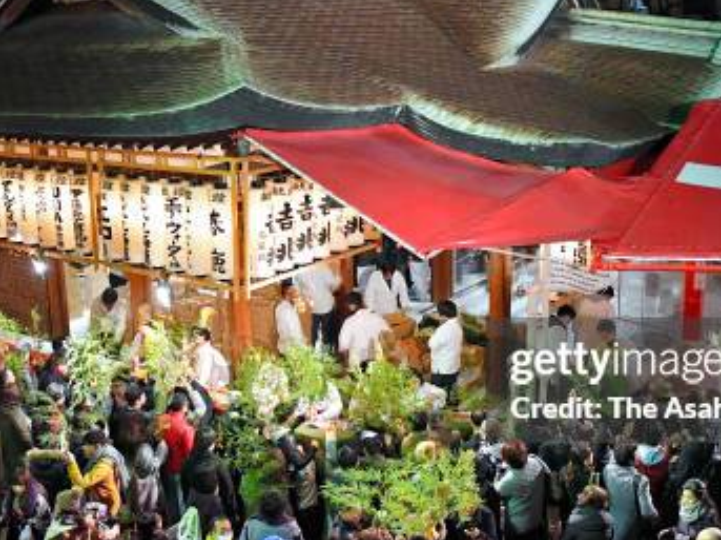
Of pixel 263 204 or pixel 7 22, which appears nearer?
pixel 263 204

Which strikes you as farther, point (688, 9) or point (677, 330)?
point (688, 9)

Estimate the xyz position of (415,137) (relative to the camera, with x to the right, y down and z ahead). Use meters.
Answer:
(0.73, -1.76, 12.29)

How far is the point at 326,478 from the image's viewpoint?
9136mm

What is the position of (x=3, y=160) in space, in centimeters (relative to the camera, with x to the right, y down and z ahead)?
(-488, -150, 1269)

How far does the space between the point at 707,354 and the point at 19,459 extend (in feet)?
25.7

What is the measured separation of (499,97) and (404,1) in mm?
3463

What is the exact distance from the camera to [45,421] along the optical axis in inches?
367

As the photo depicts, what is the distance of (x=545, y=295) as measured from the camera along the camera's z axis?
48.6ft

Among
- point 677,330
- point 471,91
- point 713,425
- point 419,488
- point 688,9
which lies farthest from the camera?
point 688,9

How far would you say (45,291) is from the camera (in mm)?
16056

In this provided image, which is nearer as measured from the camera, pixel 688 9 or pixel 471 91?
pixel 471 91

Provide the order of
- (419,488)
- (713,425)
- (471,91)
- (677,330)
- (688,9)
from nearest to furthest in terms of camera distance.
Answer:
(419,488) → (713,425) → (471,91) → (677,330) → (688,9)

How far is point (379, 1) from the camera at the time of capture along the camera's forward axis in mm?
14869

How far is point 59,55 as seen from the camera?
512 inches

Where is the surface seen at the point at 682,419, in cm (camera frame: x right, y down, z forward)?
(325, 150, 941)

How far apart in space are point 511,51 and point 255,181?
5.59m

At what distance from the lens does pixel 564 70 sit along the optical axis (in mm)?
14816

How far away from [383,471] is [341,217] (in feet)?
16.3

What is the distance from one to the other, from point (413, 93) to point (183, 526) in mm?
6244

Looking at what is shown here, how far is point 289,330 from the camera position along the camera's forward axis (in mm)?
13551

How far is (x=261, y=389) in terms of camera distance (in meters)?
10.3

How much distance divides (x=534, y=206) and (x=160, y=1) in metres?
5.51
